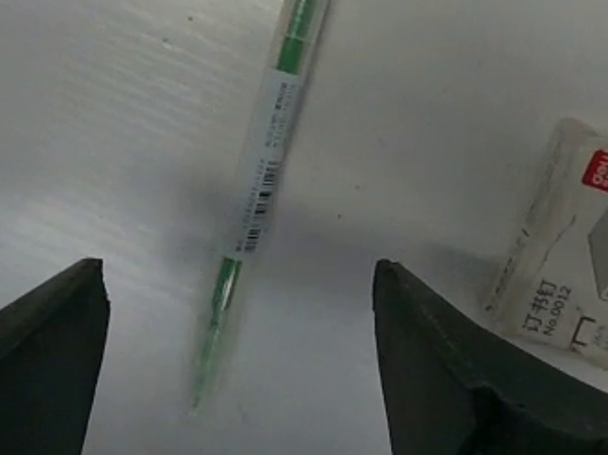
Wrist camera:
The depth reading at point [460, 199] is 18 cm.
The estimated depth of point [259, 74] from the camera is 17 cm.
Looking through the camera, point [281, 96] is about 18 cm away.
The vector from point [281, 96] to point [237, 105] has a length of 1 cm.
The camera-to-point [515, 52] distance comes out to 17 cm.
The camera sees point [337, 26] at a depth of 17 cm.
